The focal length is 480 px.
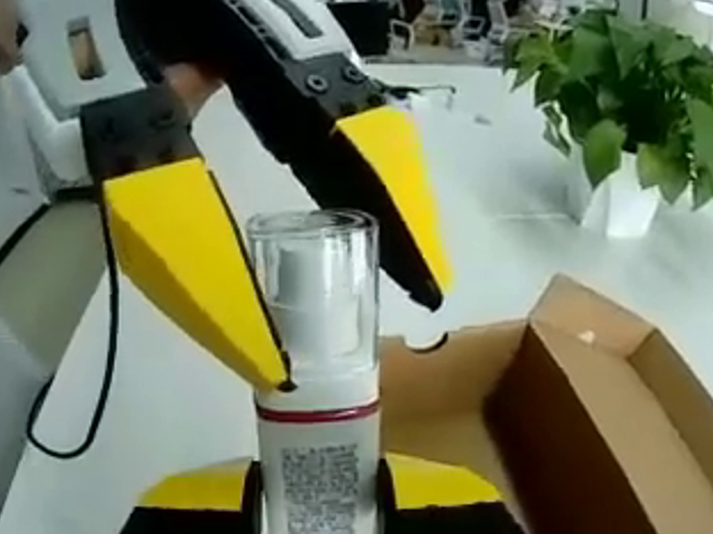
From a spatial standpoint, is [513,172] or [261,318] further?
[513,172]

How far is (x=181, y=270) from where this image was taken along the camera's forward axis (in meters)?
0.081

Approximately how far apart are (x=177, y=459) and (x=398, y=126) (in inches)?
11.68

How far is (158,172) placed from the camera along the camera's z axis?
8.3cm

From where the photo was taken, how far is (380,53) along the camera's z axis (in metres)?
2.860

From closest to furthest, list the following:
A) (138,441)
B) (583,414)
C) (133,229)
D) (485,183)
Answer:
(133,229) → (583,414) → (138,441) → (485,183)

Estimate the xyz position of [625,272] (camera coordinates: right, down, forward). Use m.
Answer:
(0.330, 0.009, 0.527)

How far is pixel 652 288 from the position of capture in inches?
19.65

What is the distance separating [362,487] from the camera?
10.0 centimetres

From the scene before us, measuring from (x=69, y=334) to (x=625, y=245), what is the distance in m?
1.696

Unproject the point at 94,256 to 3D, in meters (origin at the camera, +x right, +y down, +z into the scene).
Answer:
(-1.159, -0.039, 1.921)

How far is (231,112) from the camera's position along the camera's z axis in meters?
1.040

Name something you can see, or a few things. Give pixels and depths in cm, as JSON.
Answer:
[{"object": "open brown shoe box", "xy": [657, 487], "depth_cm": 21.5}, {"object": "white bottle", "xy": [321, 507], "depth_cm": 9.9}, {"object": "potted plant", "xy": [645, 112], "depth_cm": 45.9}]

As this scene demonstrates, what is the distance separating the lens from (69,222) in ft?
7.175

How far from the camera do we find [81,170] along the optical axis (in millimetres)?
90

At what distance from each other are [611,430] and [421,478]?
8.03 inches

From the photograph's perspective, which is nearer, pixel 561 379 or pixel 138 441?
pixel 561 379

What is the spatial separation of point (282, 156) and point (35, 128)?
66mm
